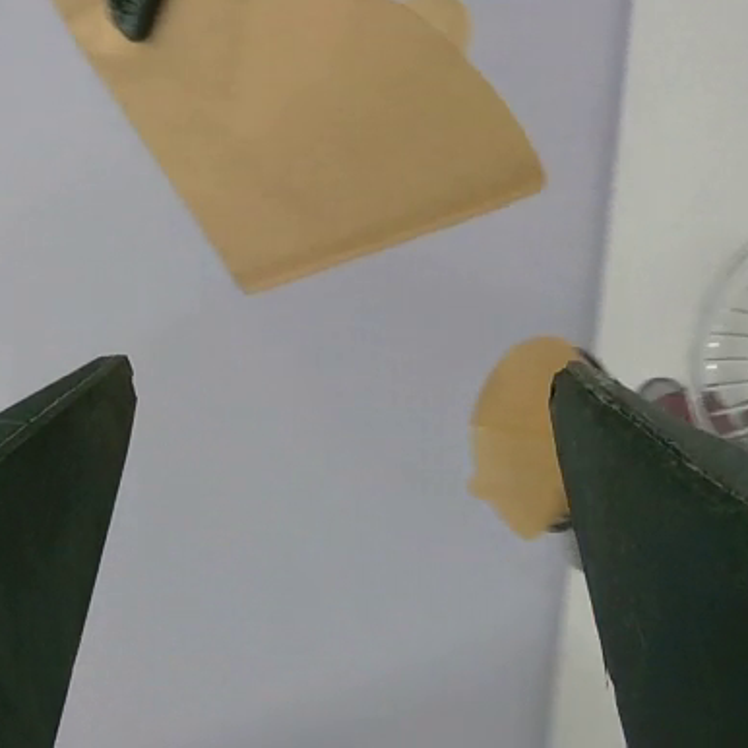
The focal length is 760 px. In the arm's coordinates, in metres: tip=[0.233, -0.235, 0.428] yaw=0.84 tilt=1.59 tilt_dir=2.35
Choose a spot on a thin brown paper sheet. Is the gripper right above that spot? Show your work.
Thin brown paper sheet: at (320, 126)
Where the gripper would land: right of the image
Error right in the image ≈ 0.000 m
Error up in the image ≈ 0.084 m
Image right, in the arm's axes = (cos(yaw), sin(yaw)) = (cos(0.84), sin(0.84)) = (0.667, 0.745)
Image up, in the arm's axes = (-sin(yaw), cos(yaw)) = (-0.745, 0.667)
Move = error right × image right + error up × image up = 0.000 × (0.667, 0.745) + 0.084 × (-0.745, 0.667) = (-0.063, 0.056) m
Goal = tip + move = (0.233, -0.235) + (-0.063, 0.056) = (0.170, -0.179) m
Distance to move = √((-0.063)² + 0.056²) = 0.084 m
Lined up (within 0.02 m)? 0.084 ≥ 0.02, so no
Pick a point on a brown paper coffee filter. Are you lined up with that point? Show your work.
Brown paper coffee filter: at (514, 477)
Where the gripper would land: right of the image
Error right in the image ≈ -0.219 m
Error up in the image ≈ 0.127 m
Image right, in the arm's axes = (cos(yaw), sin(yaw)) = (cos(0.84), sin(0.84)) = (0.667, 0.745)
Image up, in the arm's axes = (-sin(yaw), cos(yaw)) = (-0.745, 0.667)
Move = error right × image right + error up × image up = -0.219 × (0.667, 0.745) + 0.127 × (-0.745, 0.667) = (-0.241, -0.078) m
Goal = tip + move = (0.233, -0.235) + (-0.241, -0.078) = (-0.008, -0.313) m
Distance to move = √((-0.241)² + (-0.078)²) = 0.253 m
Lined up (within 0.02 m)? 0.253 ≥ 0.02, so no
